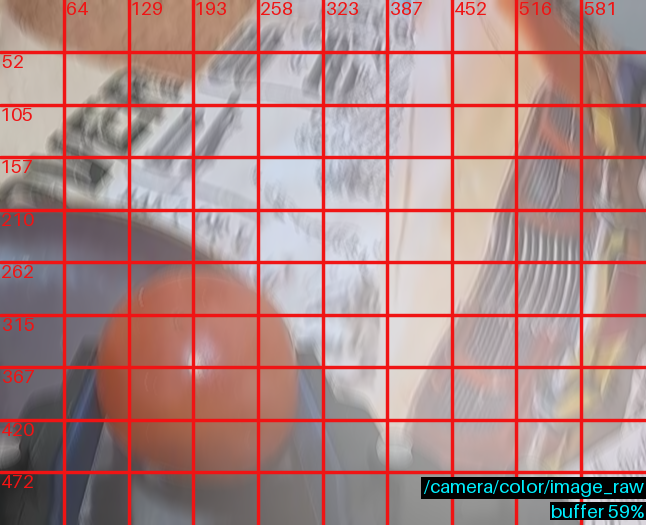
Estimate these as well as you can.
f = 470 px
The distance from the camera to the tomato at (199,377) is 0.088 m.
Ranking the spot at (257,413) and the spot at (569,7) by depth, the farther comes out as the spot at (569,7).
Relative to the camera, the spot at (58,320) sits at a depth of 0.141 m.
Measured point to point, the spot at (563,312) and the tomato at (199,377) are 0.176 m apart.
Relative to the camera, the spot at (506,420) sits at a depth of 0.165 m.
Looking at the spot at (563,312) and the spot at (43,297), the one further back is the spot at (563,312).
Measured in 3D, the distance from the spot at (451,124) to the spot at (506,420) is 0.146 m.
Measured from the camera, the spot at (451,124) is 0.237 m away.
